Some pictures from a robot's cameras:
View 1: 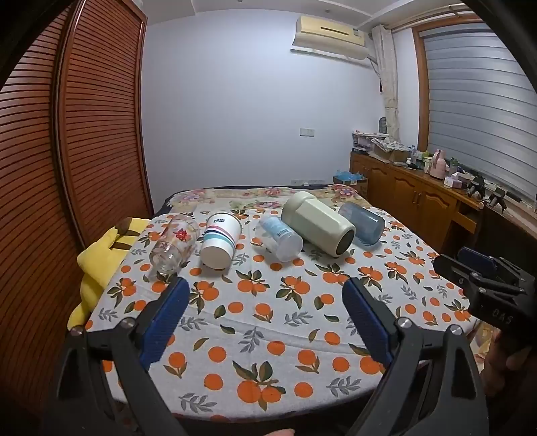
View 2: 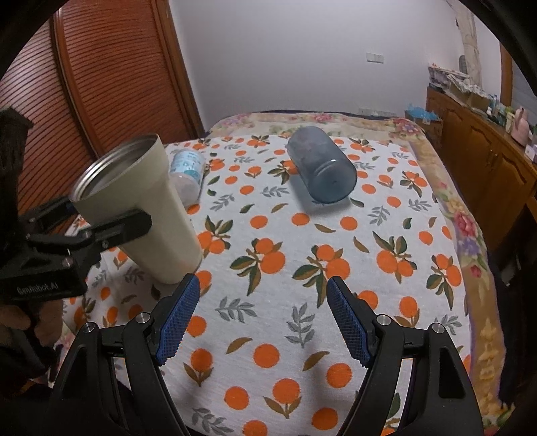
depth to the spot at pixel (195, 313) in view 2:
0.2 meters
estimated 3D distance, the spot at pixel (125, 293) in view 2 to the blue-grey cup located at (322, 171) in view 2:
0.3 meters
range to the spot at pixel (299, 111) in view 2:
1.3 meters
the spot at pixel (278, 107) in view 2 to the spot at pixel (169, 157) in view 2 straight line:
1.9 meters
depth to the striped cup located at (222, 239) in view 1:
0.3 meters
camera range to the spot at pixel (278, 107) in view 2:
2.0 meters
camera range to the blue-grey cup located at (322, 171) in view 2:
0.2 meters
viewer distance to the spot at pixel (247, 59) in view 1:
1.7 meters
